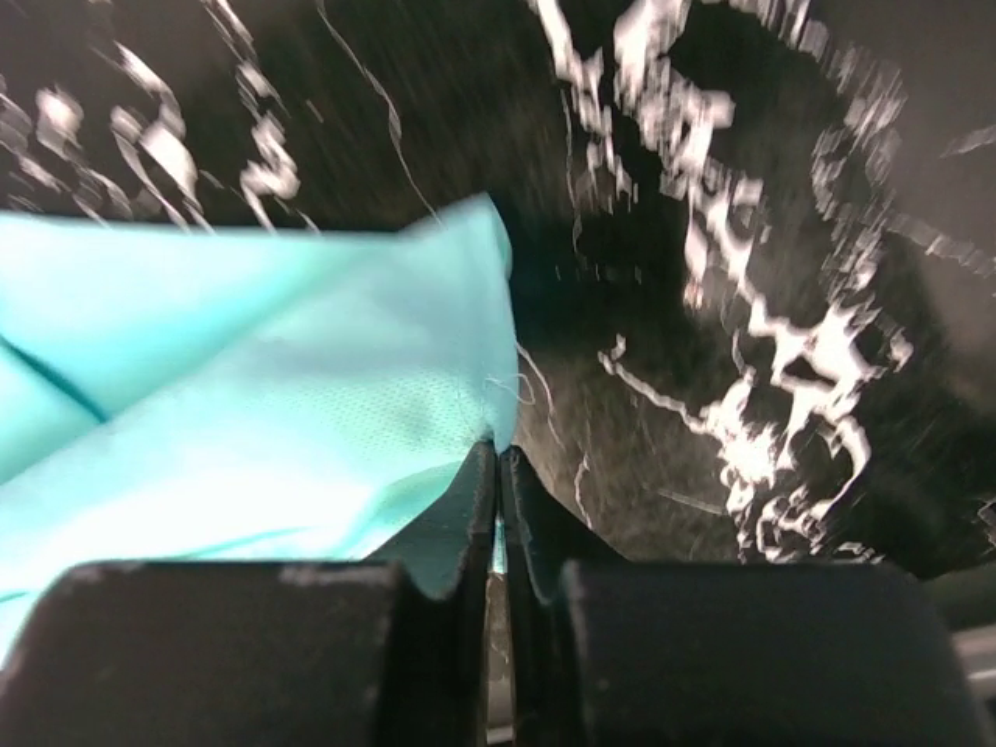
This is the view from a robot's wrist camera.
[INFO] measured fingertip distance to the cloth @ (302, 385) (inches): 4.2
